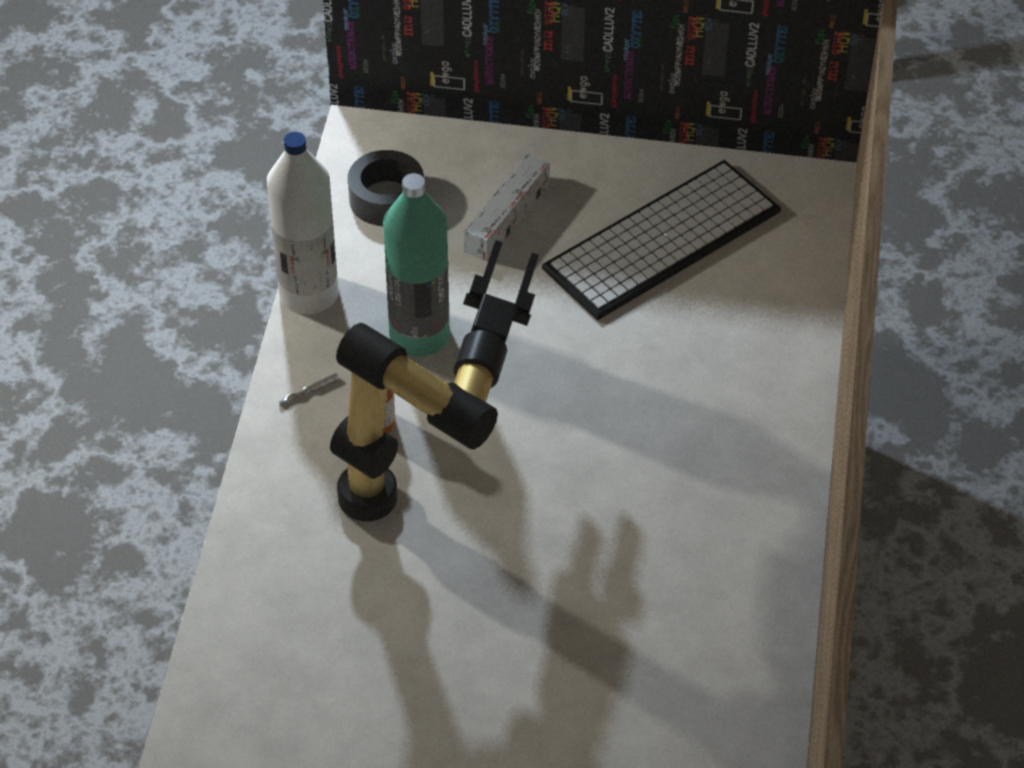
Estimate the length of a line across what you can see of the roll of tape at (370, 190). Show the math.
Actual size ≈ 12.1 cm
Edges: (353, 211), (403, 153)
Size in the image = sqrt((403 - 353)^2 + (211 - 153)^2) = 77 px
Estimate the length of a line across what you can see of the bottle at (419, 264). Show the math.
Actual size ≈ 8.6 cm
Edges: (385, 266), (447, 263)
Size in the image = sqrt((447 - 385)^2 + (266 - 263)^2) = 62 px
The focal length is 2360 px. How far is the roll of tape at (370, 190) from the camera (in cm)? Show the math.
Depth = focal length * actual size / size in the image = 2360 * 12.1 / 77 = 370.9 cm
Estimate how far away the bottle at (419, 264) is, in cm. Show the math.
Depth = focal length * actual size / size in the image = 2360 * 8.6 / 62 = 327.4 cm
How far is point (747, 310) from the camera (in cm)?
343.9
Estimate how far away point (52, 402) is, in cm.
424.5
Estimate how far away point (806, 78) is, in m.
3.567
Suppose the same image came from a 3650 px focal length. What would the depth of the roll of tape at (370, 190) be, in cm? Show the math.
Depth = focal length * actual size / size in the image = 3650 * 12.1 / 77 = 573.6 cm
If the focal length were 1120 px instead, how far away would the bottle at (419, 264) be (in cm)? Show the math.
Depth = focal length * actual size / size in the image = 1120 * 8.6 / 62 = 155.4 cm
